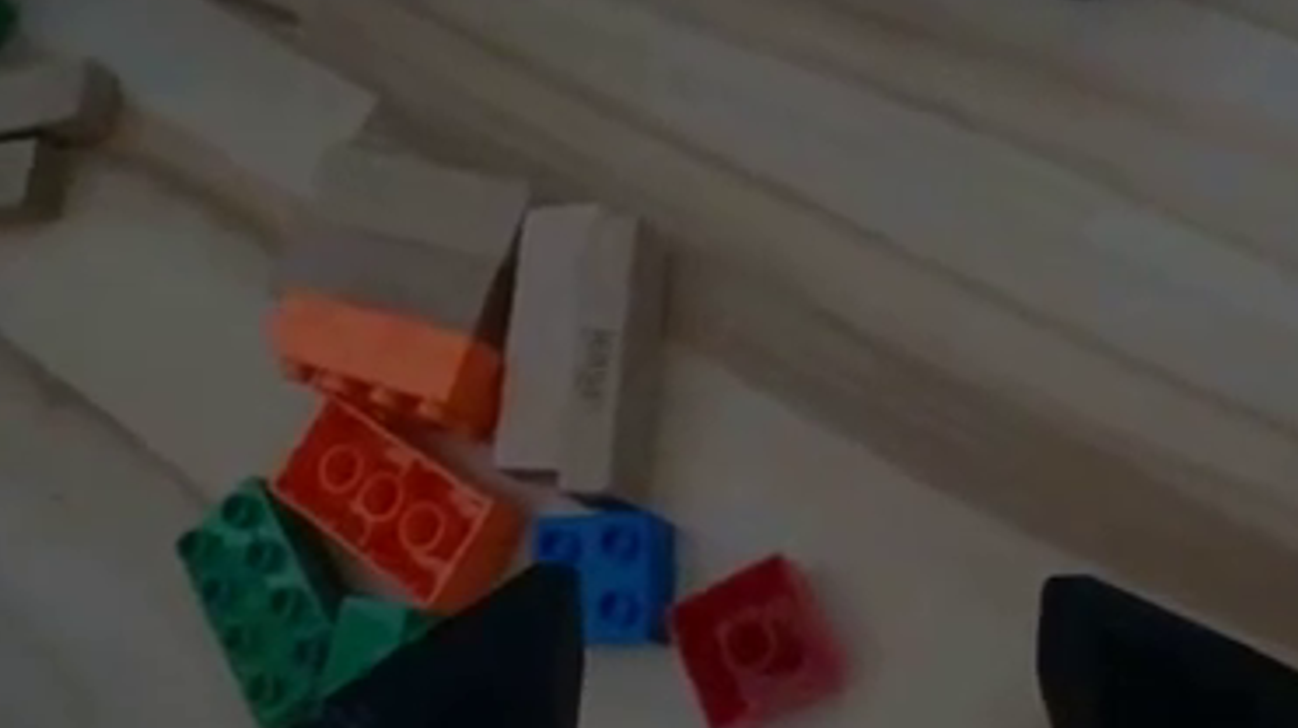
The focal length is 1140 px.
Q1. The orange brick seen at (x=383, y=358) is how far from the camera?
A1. 12.0 in

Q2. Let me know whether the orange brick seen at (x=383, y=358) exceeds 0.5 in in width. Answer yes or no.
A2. yes

